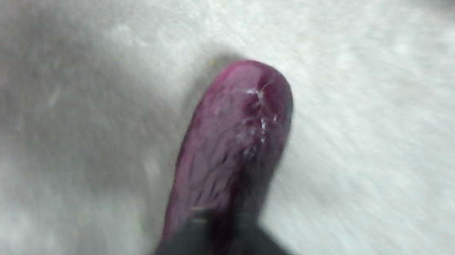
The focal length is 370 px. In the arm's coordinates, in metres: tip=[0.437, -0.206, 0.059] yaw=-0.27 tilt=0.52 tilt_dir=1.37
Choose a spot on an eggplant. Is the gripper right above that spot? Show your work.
Eggplant: pixel (232, 154)
Spot straight below the gripper: (221, 221)
Error right in the picture ≈ 0.004 m
Error up in the picture ≈ 0.025 m
Picture right, in the arm's axes = (cos(yaw), sin(yaw)) = (cos(-0.27), sin(-0.27)) = (0.964, -0.267)
Picture up, in the arm's axes = (-sin(yaw), cos(yaw)) = (0.267, 0.964)
Move = error right × picture right + error up × picture up = 0.004 × (0.964, -0.267) + 0.025 × (0.267, 0.964) = (0.011, 0.023) m
New position = tip + move = (0.437, -0.206) + (0.011, 0.023) = (0.448, -0.183) m
Distance to move = √(0.011² + 0.023²) = 0.025 m
Lined up (within 0.02 m)? 0.025 ≥ 0.02, so no
